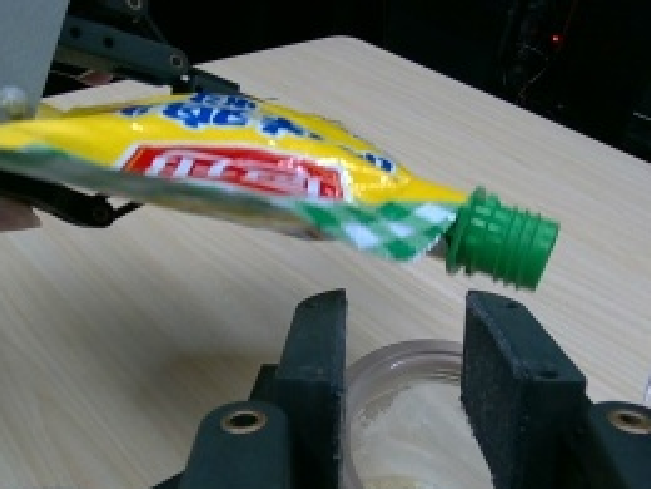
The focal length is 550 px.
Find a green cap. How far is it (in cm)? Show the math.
Pixel: (499, 236)
Endpoints: (453, 225), (545, 264)
Size in pixels = √((545 − 453)² + (264 − 225)²) = 100 px
Real size ≈ 2.0 cm
Depth = focal length × real size / size in pixels = 550 × 2.0 / 100 = 11.0 cm
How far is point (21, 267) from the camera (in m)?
0.319
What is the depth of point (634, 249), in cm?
40.9
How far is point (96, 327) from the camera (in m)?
0.291
